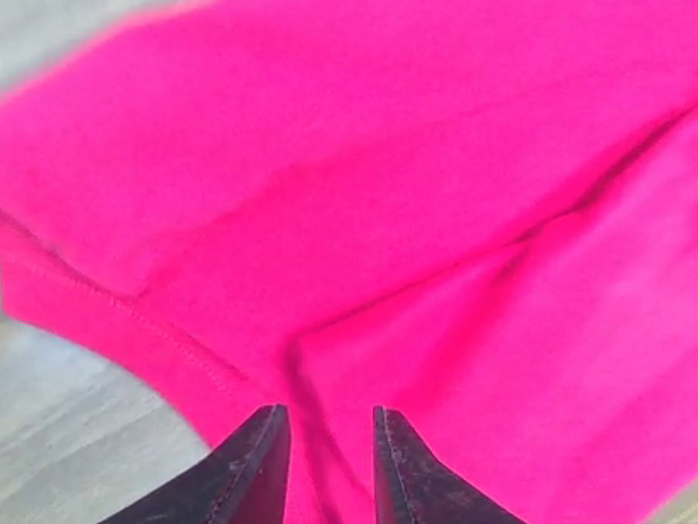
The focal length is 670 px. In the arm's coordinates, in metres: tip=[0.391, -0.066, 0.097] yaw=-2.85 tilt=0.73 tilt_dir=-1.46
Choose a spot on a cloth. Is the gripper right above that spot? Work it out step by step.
Cloth: at (541, 192)
Where the gripper would land: (301, 352)
Offset right in the image ≈ 0.085 m
Offset up in the image ≈ 0.054 m
Image right, in the arm's axes = (cos(yaw), sin(yaw)) = (cos(-2.85), sin(-2.85)) = (-0.958, -0.287)
Image up, in the arm's axes = (-sin(yaw), cos(yaw)) = (0.287, -0.958)
Move = offset right * image right + offset up * image up = 0.085 * (-0.958, -0.287) + 0.054 * (0.287, -0.958) = (-0.066, -0.076) m
Goal = tip + move = (0.391, -0.066) + (-0.066, -0.076) = (0.325, -0.142) m
Distance to move = sqrt((-0.066)^2 + (-0.076)^2) = 0.101 m
Lined up (within 0.02 m)? 0.101 >= 0.02, so no
